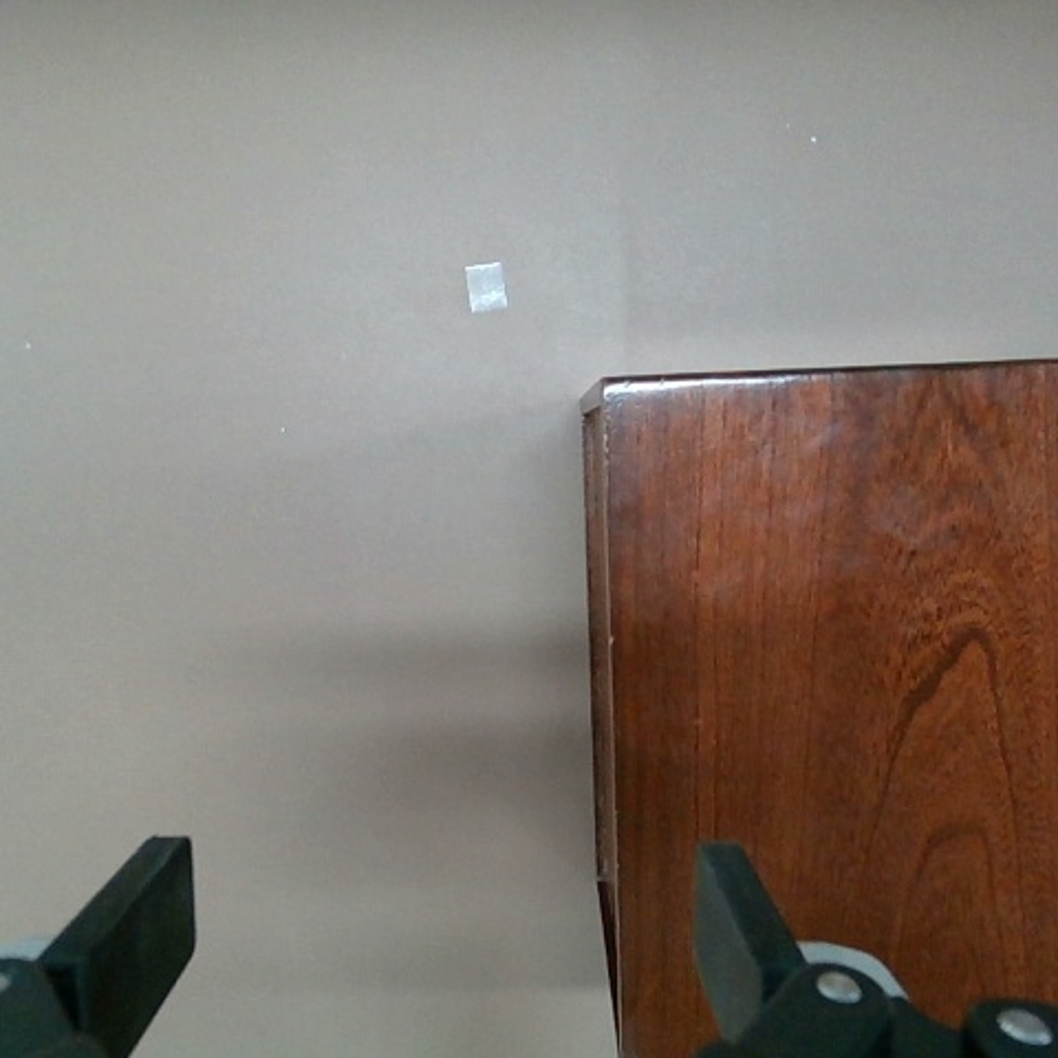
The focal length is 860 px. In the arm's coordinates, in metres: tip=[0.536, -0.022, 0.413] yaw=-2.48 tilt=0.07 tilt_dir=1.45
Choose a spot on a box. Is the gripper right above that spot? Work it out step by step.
Box: pixel (891, 706)
Going straight down, the gripper lands at: (517, 544)
Gap right in the image ≈ 0.169 m
Gap up in the image ≈ -0.044 m
Image right, in the arm's axes = (cos(yaw), sin(yaw)) = (cos(-2.48), sin(-2.48)) = (-0.789, -0.614)
Image up, in the arm's axes = (-sin(yaw), cos(yaw)) = (0.614, -0.789)
Move = gap right × image right + gap up × image up = 0.169 × (-0.789, -0.614) + (-0.044) × (0.614, -0.789) = (-0.160, -0.069) m
New position = tip + move = (0.536, -0.022) + (-0.160, -0.069) = (0.376, -0.091) m
Length of the move = √((-0.160)² + (-0.069)²) = 0.174 m
Lined up (within 0.02 m)? 0.174 ≥ 0.02, so no
